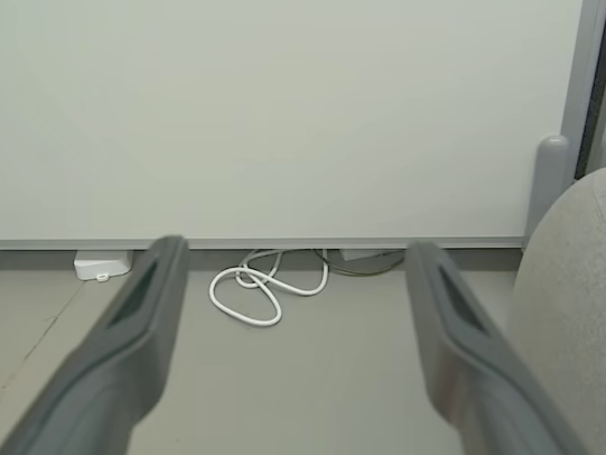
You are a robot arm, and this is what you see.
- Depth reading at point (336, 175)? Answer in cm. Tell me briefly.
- Estimated at 78.9 cm.
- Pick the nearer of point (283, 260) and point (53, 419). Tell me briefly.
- Point (53, 419), by the look of it.
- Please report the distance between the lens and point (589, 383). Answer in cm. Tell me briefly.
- The camera is 32.9 cm from point (589, 383).
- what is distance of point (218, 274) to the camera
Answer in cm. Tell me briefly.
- Looks like 92.0 cm.
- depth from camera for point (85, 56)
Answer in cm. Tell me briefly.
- Approximately 72.8 cm.
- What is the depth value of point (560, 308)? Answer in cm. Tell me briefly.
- Approximately 39.1 cm.
